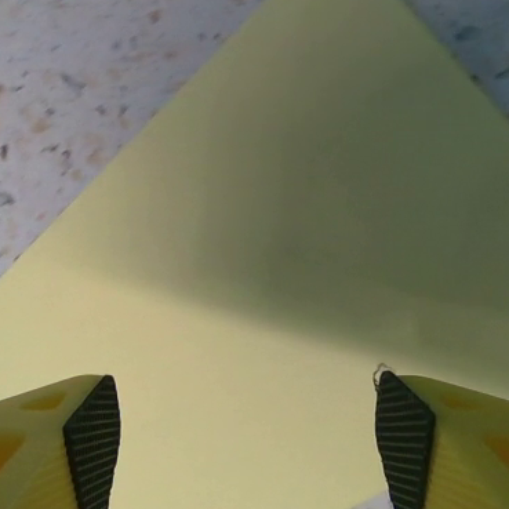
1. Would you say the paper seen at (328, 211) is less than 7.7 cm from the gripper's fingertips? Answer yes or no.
Yes.
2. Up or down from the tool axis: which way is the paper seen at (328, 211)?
Up.
